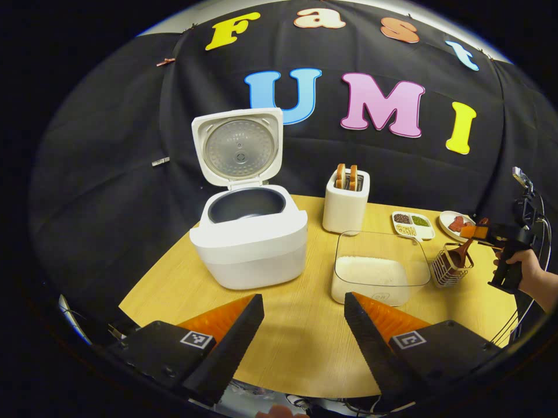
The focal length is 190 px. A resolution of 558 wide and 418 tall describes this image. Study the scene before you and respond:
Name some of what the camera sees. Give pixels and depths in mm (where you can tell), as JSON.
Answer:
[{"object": "rice cooker", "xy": [249, 232], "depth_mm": 308}, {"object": "toaster", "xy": [346, 200], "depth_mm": 472}, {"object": "desk", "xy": [300, 342], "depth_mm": 265}, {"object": "clear rice container", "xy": [379, 267]}]

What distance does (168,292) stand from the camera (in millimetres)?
376

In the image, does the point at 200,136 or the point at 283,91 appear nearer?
the point at 200,136

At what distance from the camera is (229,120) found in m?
0.408

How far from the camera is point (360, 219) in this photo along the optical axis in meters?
0.505

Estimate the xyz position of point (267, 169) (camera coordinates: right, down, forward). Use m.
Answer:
(-0.035, -0.131, 0.536)

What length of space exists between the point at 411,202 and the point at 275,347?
81.2cm

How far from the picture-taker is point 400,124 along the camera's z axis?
54.1 centimetres

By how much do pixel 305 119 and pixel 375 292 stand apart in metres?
0.700

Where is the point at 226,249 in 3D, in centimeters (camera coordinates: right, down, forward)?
(-8.8, 7.6, 29.6)

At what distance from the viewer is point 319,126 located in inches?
25.84

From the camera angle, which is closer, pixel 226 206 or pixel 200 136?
pixel 200 136

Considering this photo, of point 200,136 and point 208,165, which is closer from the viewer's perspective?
point 200,136

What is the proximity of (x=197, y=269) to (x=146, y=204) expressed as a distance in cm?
59.9

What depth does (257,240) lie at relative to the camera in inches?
11.69

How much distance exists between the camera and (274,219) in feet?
1.088

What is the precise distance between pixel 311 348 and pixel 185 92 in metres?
1.143

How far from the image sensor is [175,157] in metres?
0.835
